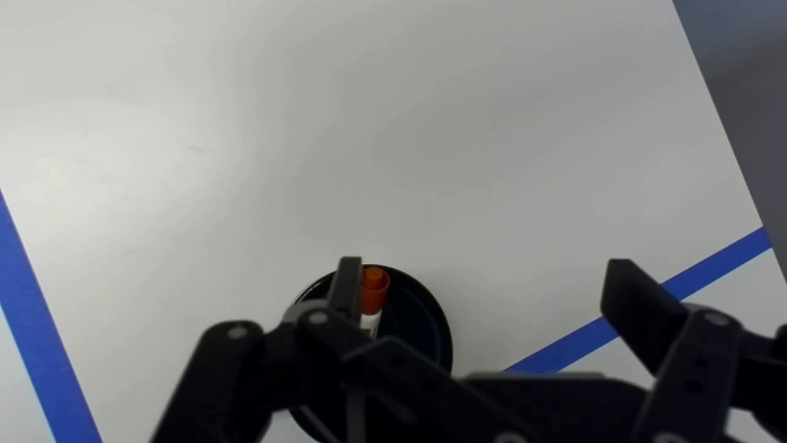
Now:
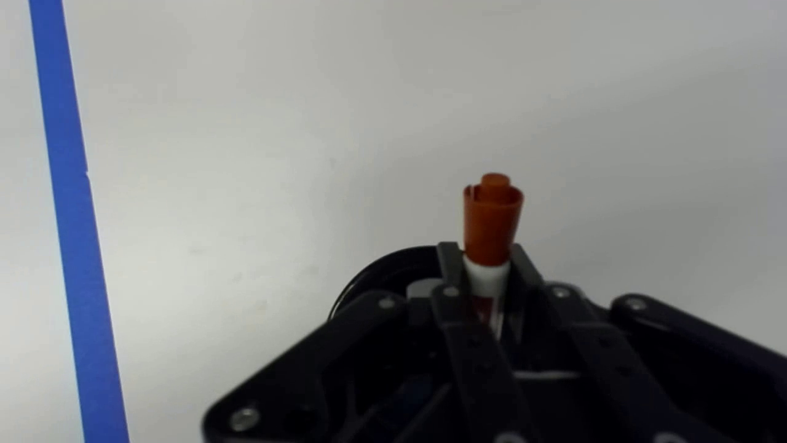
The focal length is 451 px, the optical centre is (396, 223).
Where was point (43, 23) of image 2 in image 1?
out of view
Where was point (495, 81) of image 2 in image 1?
[412, 70]
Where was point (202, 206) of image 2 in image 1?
[129, 206]
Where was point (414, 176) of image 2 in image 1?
[338, 169]
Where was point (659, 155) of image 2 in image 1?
[547, 144]
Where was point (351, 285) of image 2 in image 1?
[297, 307]
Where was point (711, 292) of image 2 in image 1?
[574, 260]
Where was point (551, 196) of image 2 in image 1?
[458, 184]
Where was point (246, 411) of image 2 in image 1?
on the gripper
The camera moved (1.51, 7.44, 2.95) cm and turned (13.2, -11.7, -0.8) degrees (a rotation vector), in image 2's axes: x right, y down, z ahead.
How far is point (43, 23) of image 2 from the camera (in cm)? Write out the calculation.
Same point in image 1: out of view, so can't triangulate
Estimated depth ~ 35.1 cm
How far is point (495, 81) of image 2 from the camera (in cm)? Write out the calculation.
Same point in image 1: (412, 70)
Lens distortion: small
Corrected for the turn = (412, 70) rotated by (-13.2, 11.7, 0.8) degrees = (505, 178)
Shift in y = 178 - 81 = 97 px
Pixels from centre = 178 - 223 = -45 px
Depth = (focal length * move down - pixels from centre * move ahead) / shift = (451 * 7.44 - (-45) * 2.95) / 97 = (3355.44 - (-132.75)) / 97 = 3488.19 / 97 = 36.0 cm
